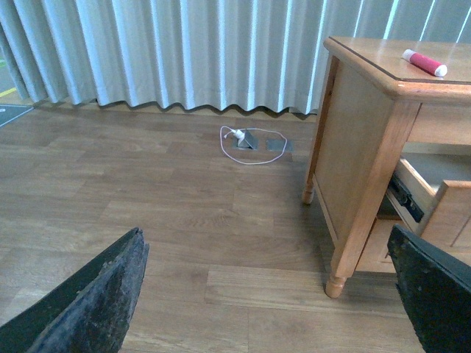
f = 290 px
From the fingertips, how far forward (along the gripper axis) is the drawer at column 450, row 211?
Around 227 mm.
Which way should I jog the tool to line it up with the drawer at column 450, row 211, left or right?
Right.
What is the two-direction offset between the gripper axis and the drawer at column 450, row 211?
Right: 270 mm, down: 156 mm.
